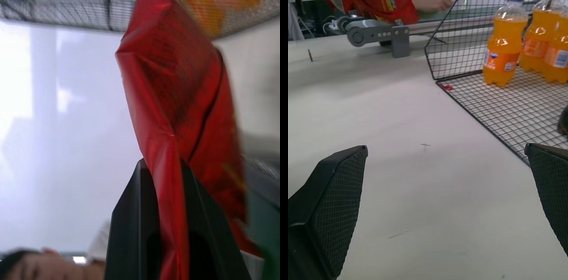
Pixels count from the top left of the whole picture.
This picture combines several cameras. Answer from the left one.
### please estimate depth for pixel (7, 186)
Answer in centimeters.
That's 82.5cm.

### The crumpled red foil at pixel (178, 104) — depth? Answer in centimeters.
Its depth is about 9.9cm.

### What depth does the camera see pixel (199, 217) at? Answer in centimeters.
Estimated at 6.4cm.

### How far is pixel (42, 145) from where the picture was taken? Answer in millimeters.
Looks like 763mm.

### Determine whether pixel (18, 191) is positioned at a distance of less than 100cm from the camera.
yep

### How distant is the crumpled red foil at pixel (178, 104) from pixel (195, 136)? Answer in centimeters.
Roughly 1.7cm in a straight line.

